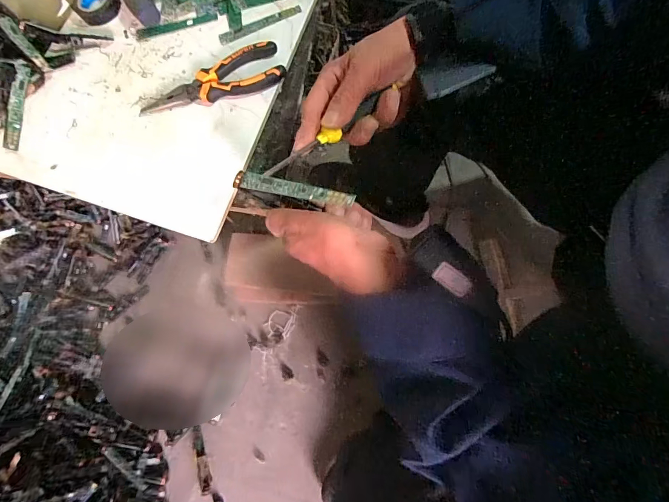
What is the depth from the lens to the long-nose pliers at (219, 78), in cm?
42.6
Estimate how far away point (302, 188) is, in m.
0.309
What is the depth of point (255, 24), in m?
0.445
